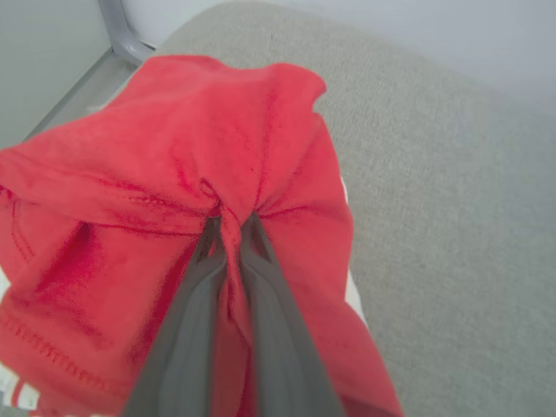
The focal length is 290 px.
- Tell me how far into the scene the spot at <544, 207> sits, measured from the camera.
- 22.7 cm
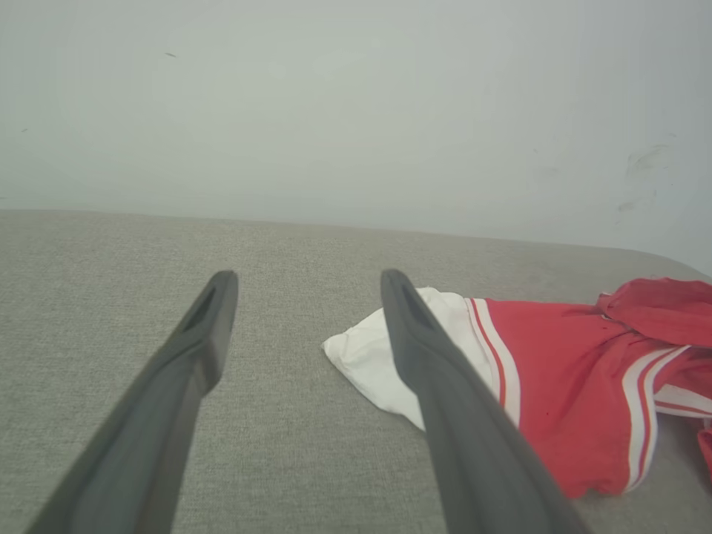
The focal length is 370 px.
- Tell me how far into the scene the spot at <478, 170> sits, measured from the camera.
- 64.0 cm
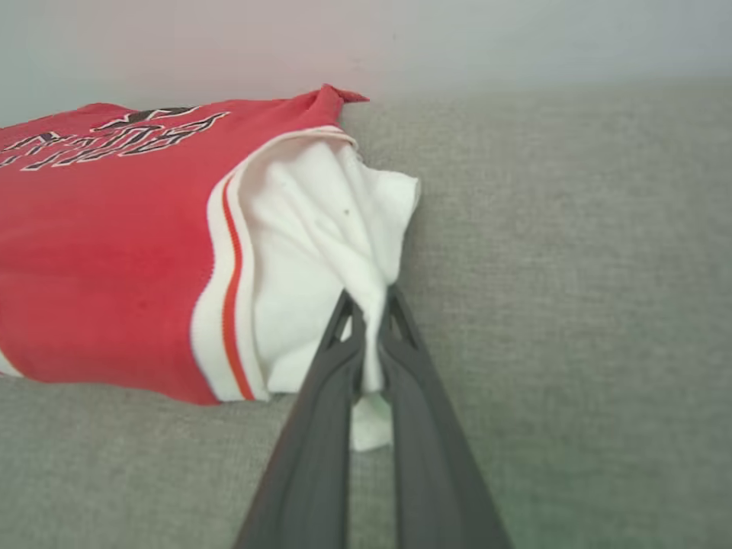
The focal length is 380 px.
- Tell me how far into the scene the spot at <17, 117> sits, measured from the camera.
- 43.5 cm
